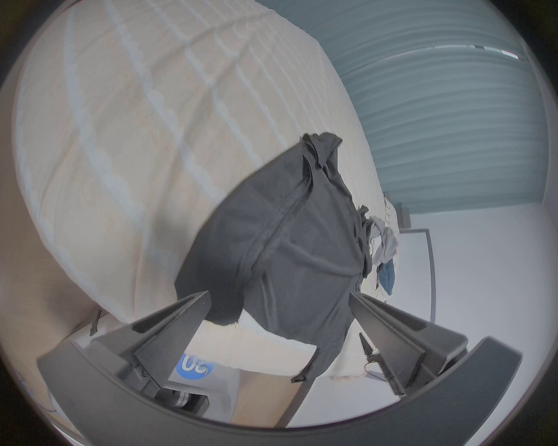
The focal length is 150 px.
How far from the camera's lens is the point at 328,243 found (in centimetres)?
29.7

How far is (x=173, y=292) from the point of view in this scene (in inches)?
4.10

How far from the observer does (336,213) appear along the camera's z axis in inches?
13.23

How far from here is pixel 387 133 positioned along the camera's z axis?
1085 mm

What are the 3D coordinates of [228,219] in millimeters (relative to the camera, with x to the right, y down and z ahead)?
(-49, -3, 145)

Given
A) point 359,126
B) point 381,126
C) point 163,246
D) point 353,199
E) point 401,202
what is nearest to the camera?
point 163,246

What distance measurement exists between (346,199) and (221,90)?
1.226 ft

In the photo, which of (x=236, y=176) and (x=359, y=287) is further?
(x=359, y=287)

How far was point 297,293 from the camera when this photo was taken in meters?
0.217

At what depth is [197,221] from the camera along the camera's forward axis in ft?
0.415

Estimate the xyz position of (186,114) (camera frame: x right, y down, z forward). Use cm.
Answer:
(-9.3, -11.0, 11.8)

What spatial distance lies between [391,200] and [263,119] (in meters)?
2.025

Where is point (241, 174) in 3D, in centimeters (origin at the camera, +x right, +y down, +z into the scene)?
(-4.2, -5.5, 16.4)

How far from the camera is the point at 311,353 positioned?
0.247 m

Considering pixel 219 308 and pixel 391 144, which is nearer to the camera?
pixel 219 308

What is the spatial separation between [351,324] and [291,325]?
1.253ft

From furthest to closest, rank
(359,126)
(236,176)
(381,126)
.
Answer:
(381,126), (359,126), (236,176)

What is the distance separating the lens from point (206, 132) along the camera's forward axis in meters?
0.134

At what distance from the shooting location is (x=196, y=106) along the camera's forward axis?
12.4cm

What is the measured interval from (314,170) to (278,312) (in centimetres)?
24.9

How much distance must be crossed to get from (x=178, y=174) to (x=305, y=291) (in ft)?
0.771

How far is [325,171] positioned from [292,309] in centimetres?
27.4

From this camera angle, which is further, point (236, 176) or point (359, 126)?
point (359, 126)
